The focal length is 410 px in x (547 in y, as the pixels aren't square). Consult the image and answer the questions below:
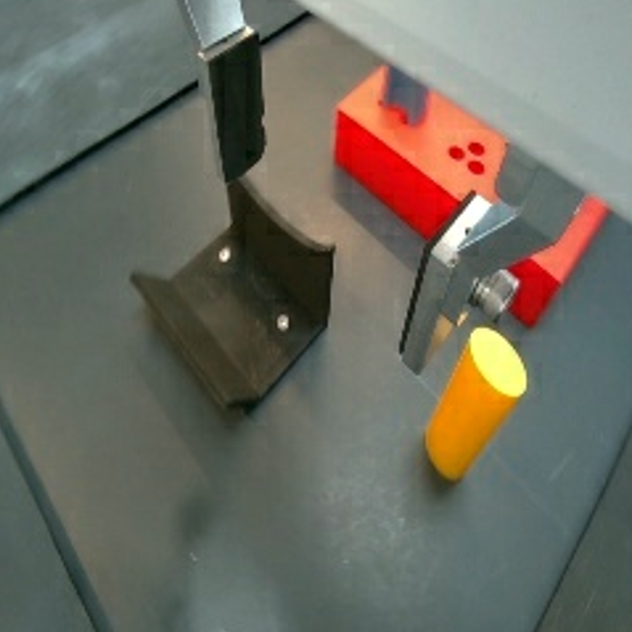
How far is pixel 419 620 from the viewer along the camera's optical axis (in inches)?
10.17

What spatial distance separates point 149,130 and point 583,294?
0.454 metres

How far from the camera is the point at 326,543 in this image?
0.276 m

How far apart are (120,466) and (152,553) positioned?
0.179 ft

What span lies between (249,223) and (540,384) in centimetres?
25.7

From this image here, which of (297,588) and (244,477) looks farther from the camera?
(244,477)

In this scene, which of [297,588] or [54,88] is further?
[54,88]

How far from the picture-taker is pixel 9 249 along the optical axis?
37.3cm

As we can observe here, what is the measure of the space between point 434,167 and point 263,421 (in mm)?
221

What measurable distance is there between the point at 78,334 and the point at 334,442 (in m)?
0.223

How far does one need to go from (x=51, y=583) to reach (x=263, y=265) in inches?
9.04

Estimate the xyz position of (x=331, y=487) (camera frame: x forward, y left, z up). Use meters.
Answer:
(0.292, -0.011, -0.091)

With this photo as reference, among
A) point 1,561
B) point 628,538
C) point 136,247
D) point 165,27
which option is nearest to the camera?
point 1,561

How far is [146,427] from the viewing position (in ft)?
1.002

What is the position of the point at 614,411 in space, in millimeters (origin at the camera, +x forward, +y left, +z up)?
(326, -233, -56)

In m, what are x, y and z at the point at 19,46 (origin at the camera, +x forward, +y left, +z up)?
(0.389, 0.288, 0.197)

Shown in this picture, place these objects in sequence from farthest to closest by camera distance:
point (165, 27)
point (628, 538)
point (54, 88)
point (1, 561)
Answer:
point (165, 27) > point (54, 88) > point (628, 538) > point (1, 561)

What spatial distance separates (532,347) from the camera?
0.349 meters

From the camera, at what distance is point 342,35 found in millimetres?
548

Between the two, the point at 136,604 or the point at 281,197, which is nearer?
the point at 136,604

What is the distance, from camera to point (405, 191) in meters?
0.388

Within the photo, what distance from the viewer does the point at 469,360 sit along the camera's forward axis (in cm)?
23.0

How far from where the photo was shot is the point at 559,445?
0.312 metres
